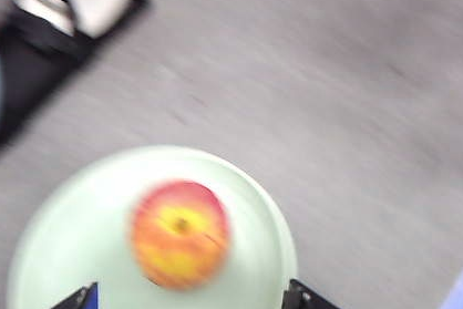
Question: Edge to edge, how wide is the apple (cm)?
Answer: 6.3cm

